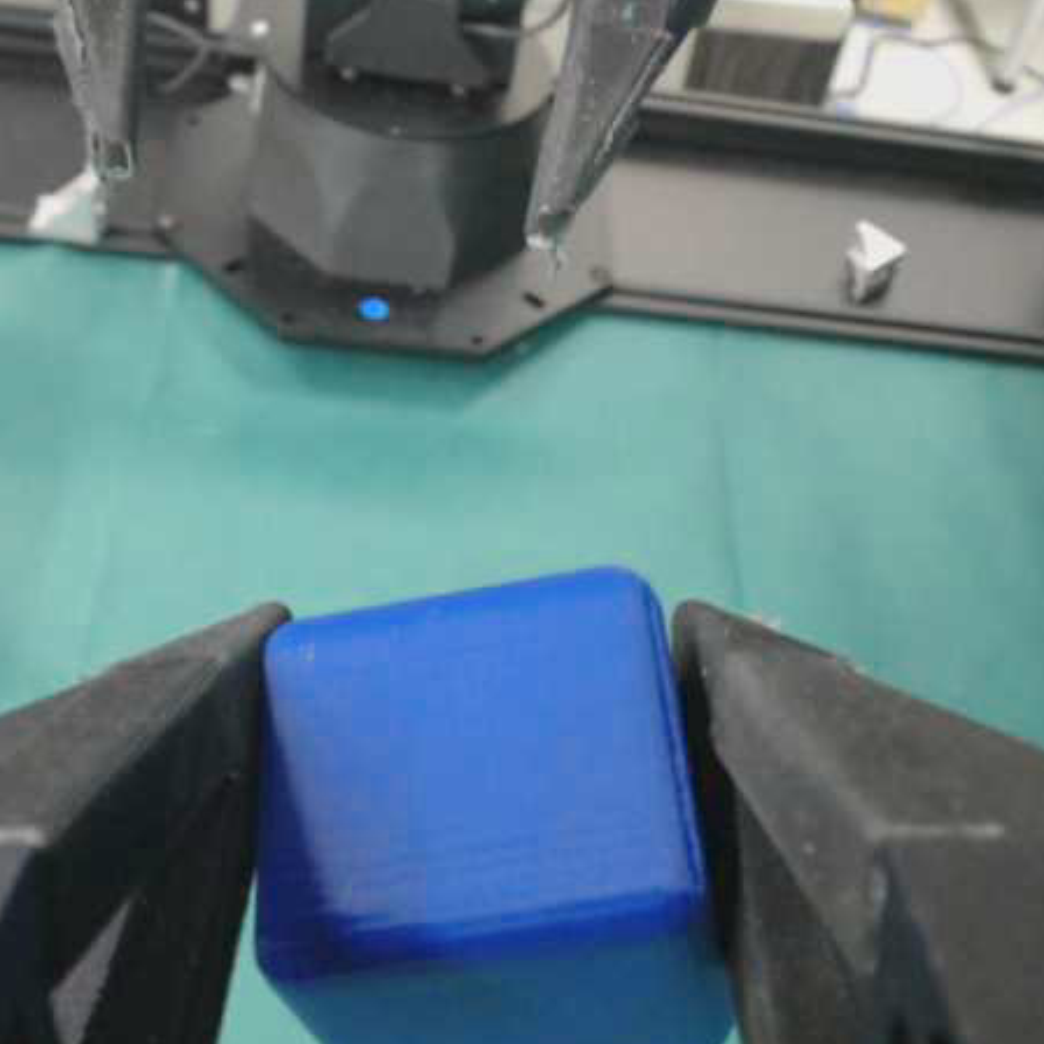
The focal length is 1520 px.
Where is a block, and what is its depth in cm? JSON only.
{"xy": [481, 807], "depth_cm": 12.4}
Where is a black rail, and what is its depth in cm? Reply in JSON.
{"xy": [875, 306], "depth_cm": 66.9}
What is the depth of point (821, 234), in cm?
69.5
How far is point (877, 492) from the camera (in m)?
0.61
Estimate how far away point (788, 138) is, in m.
0.72
